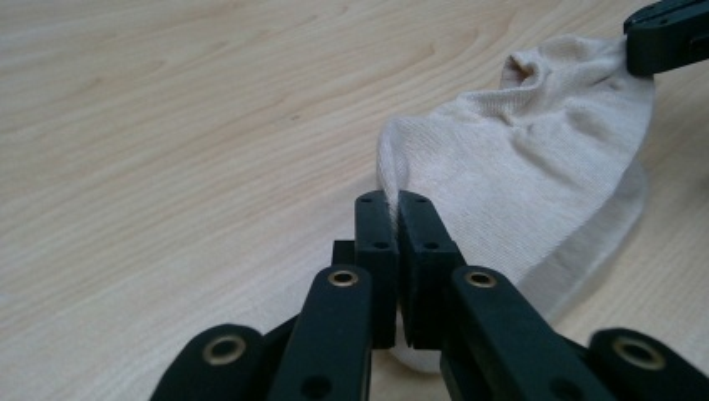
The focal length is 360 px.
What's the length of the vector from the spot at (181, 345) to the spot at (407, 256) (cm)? 10.5 cm
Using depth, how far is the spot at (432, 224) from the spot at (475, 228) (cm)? 3.2 cm
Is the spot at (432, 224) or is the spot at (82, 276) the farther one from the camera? The spot at (82, 276)
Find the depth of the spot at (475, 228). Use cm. 11.4 cm
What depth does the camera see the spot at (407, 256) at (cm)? 8.4 cm
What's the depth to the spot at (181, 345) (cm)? 13.9 cm
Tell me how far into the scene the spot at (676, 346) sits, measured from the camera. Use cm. 14.2 cm
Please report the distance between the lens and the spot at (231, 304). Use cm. 14.9 cm
